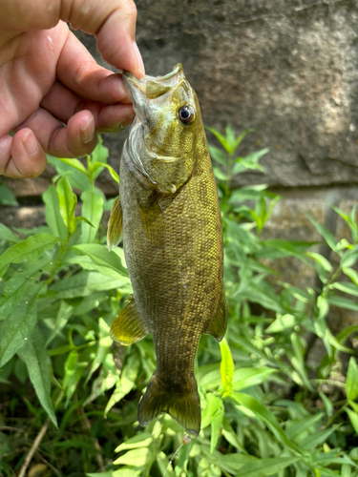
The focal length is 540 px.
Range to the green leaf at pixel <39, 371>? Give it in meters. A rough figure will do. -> 0.53
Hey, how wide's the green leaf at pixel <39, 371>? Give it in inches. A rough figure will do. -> 1
